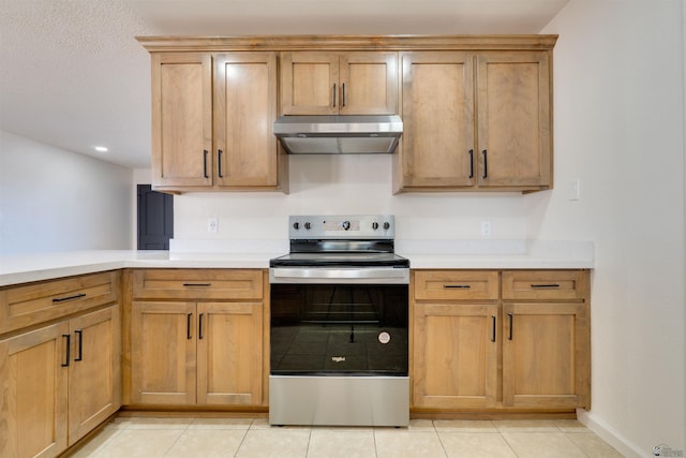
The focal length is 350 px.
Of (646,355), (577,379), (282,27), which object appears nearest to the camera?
(646,355)

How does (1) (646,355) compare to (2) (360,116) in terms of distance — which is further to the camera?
(2) (360,116)

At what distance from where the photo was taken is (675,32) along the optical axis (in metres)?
1.40

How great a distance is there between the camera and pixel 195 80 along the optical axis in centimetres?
219

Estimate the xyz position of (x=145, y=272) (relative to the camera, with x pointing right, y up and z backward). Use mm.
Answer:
(-1109, -246, -1936)

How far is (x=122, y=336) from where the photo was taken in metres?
1.93

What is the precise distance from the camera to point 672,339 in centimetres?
142

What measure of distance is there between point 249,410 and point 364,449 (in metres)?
0.70

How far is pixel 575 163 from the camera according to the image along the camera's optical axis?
2004mm

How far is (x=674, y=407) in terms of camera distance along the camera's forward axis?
1414 millimetres

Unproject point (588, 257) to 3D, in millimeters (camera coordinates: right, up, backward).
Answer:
(1337, -157, -1875)

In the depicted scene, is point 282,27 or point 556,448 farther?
point 282,27

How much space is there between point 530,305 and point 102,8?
9.92ft

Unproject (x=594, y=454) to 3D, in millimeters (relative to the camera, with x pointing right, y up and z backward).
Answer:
(1215, -1088, -1668)

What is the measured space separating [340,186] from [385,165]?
0.36 m

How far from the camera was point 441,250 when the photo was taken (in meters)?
2.50

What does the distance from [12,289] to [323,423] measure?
153 centimetres

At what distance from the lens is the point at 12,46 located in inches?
97.5

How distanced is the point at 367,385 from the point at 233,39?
2202 mm

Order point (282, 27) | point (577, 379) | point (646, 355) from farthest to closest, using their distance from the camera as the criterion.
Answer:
point (282, 27) → point (577, 379) → point (646, 355)

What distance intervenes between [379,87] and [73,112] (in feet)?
12.1

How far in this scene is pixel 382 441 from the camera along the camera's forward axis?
1.77 meters

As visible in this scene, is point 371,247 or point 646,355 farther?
point 371,247
